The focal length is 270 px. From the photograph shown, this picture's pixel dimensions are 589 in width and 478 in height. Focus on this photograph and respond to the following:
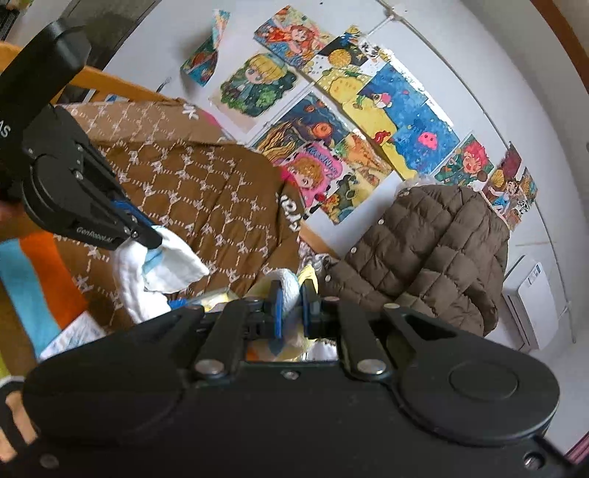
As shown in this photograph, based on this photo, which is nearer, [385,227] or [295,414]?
[295,414]

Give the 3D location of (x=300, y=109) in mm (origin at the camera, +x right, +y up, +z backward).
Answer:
(5, 633, -1204)

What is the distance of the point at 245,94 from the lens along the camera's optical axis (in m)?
1.18

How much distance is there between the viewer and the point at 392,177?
1285 mm

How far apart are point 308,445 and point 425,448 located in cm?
2.1

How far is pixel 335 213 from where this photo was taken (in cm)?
132.4

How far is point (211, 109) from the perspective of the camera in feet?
3.93

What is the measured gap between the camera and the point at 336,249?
53.77 inches

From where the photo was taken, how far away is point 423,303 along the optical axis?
2.494ft

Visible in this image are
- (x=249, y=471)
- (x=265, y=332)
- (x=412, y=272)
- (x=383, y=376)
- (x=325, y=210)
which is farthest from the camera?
(x=325, y=210)

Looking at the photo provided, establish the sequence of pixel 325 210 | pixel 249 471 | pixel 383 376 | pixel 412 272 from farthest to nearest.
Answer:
pixel 325 210 > pixel 412 272 > pixel 383 376 > pixel 249 471

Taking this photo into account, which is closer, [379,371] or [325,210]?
[379,371]

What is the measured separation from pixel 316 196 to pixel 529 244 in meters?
1.52

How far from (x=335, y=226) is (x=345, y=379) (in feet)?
4.25

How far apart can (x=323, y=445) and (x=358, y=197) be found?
4.346ft

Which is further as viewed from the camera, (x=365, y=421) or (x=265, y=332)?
(x=265, y=332)

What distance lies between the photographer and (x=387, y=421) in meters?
0.04

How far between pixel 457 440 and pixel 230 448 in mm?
41

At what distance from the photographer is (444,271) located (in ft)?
2.64

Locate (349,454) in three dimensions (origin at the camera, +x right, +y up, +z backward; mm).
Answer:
(9, -36, -35)

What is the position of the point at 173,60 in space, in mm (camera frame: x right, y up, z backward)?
(-687, 982, -1127)

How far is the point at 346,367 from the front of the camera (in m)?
0.06
